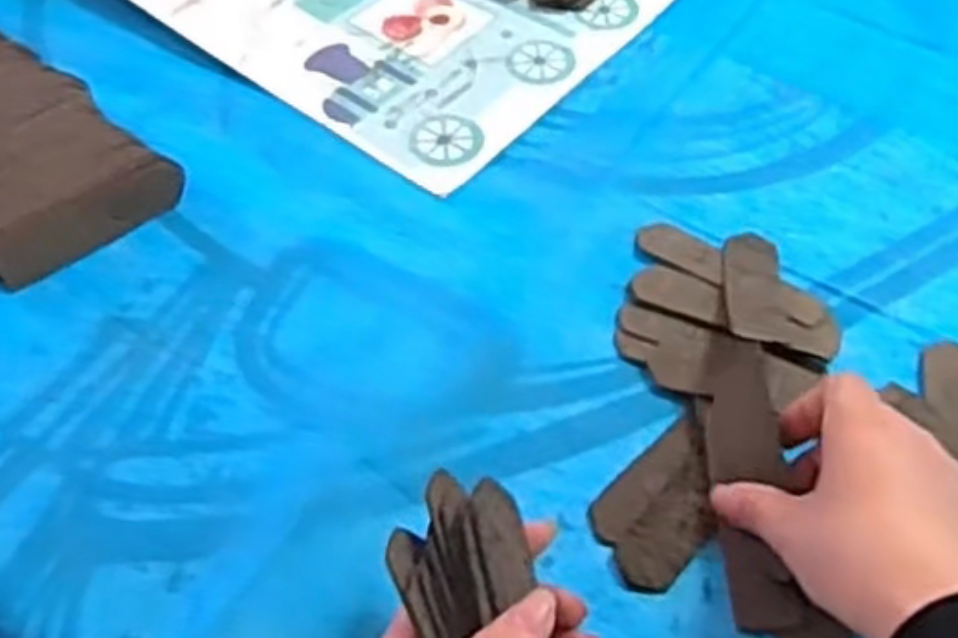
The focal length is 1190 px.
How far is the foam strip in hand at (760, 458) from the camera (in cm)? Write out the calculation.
Edge pixels: (726, 339), (777, 636)
Actual size ≈ 12.2 cm
Apparent size = √((777 - 726)² + (636 - 339)²) = 301 px
Depth = focal length × actual size / apparent size = 1190 × 12.2 / 301 = 48.2 cm
